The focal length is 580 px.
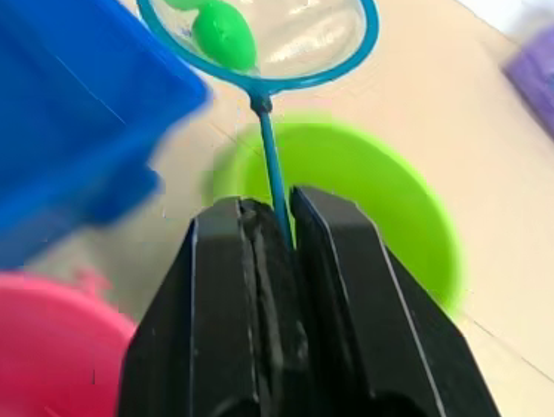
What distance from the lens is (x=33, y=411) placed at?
20.5 centimetres

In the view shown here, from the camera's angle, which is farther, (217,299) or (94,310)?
(94,310)

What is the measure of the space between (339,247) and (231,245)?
0.043 feet

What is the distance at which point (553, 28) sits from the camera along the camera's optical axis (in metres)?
0.569

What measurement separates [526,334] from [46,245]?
11.57 inches

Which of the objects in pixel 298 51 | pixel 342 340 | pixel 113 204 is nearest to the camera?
pixel 342 340

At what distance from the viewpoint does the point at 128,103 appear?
0.953 ft

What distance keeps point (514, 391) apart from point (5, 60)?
1.107ft

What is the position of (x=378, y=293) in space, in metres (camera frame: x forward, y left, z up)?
(0.066, -0.011, -0.009)

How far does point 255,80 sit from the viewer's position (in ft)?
0.532

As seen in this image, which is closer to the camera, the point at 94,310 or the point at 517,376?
the point at 94,310

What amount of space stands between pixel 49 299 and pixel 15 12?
0.659 ft

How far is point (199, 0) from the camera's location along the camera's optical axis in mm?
170

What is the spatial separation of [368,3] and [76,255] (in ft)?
0.554

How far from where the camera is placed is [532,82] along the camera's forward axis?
53.8 cm

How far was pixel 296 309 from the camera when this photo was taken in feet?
0.221

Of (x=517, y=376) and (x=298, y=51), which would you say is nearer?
(x=298, y=51)

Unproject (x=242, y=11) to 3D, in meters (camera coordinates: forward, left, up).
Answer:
(0.173, 0.011, 0.060)

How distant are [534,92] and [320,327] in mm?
537

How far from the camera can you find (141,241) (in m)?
0.279

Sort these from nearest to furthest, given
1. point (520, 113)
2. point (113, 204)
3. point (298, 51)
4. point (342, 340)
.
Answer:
point (342, 340)
point (298, 51)
point (113, 204)
point (520, 113)

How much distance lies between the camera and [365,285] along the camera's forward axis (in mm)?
67

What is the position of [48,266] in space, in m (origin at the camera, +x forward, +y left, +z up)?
(0.254, 0.102, -0.026)
